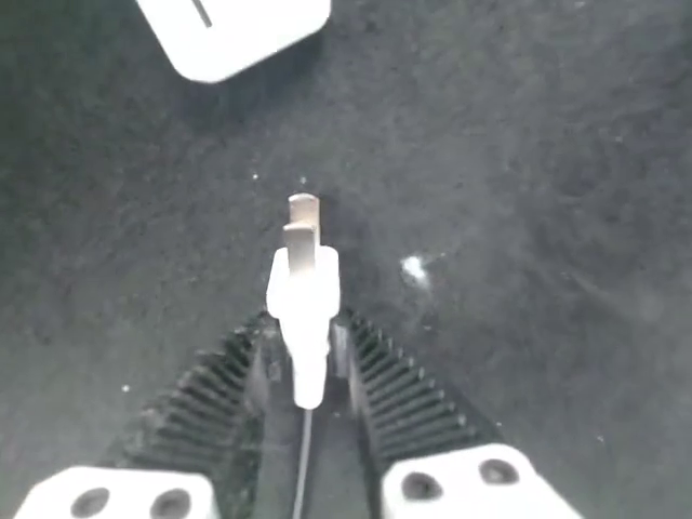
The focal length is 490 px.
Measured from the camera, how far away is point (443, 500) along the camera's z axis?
0.070 m

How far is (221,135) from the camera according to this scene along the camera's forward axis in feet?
0.352

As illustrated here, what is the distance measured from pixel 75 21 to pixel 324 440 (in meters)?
0.116

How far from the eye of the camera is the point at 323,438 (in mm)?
135

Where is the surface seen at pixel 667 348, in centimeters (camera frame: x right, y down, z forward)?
(9.0, 2.6, 13.5)

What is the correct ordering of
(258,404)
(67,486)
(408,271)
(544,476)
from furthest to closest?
(544,476), (408,271), (258,404), (67,486)

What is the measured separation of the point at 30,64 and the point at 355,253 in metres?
0.079

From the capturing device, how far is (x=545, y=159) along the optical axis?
0.115 meters

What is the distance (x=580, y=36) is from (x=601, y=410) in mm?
100

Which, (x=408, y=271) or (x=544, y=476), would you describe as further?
(x=544, y=476)

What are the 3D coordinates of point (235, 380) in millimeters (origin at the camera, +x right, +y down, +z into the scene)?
(-21, 25, 97)

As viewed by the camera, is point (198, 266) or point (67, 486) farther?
point (198, 266)

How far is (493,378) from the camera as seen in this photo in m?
0.134

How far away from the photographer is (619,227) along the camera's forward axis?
0.122 meters

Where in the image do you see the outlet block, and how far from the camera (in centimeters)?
[233, 32], 8.4 centimeters

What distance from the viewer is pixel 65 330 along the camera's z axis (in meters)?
0.120

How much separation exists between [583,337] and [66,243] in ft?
0.430

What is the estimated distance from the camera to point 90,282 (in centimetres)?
11.6

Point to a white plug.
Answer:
(304, 290)
